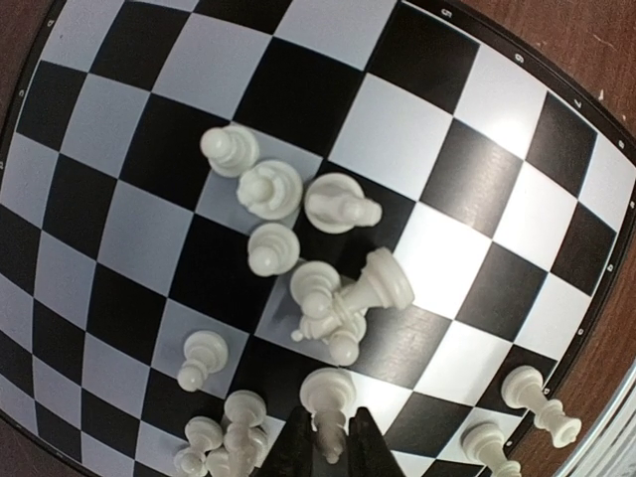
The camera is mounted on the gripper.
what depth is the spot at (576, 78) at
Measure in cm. About 11.3 cm
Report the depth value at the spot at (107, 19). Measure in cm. About 8.7 cm
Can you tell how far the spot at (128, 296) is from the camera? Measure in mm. About 106 mm
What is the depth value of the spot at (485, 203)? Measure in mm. About 106 mm
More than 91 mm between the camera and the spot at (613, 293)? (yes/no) Yes
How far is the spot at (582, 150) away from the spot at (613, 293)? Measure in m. About 0.088 m
